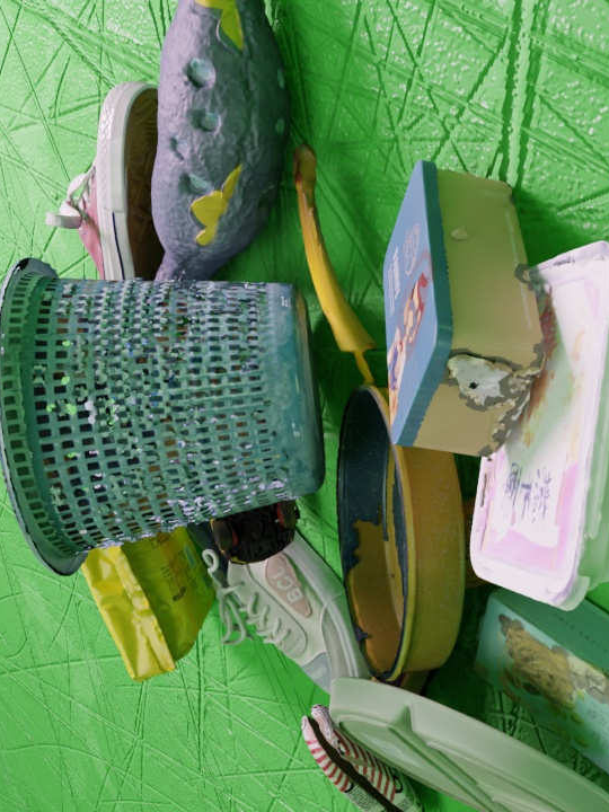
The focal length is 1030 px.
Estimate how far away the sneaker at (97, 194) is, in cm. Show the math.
Edges: (115, 86), (120, 280)
Real size parallel to the image plane ≈ 15.9 cm
Size in the image = √((120 - 115)² + (280 - 86)²) = 194 px
Depth = focal length × real size / size in the image = 1030 × 15.9 / 194 = 84.4 cm
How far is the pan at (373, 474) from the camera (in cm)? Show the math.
Edges: (313, 152), (377, 678)
Real size parallel to the image plane ≈ 35.4 cm
Size in the image = √((377 - 313)² + (678 - 152)²) = 530 px
Depth = focal length × real size / size in the image = 1030 × 35.4 / 530 = 68.8 cm
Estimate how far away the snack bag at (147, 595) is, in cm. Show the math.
Edges: (113, 546), (168, 672)
Real size parallel to the image plane ≈ 12.6 cm
Size in the image = √((168 - 113)² + (672 - 546)²) = 137 px
Depth = focal length × real size / size in the image = 1030 × 12.6 / 137 = 94.7 cm
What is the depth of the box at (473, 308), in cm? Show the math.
Edges: (458, 171), (467, 455)
Real size parallel to the image plane ≈ 15.9 cm
Size in the image = √((467 - 458)² + (455 - 171)²) = 284 px
Depth = focal length × real size / size in the image = 1030 × 15.9 / 284 = 57.7 cm
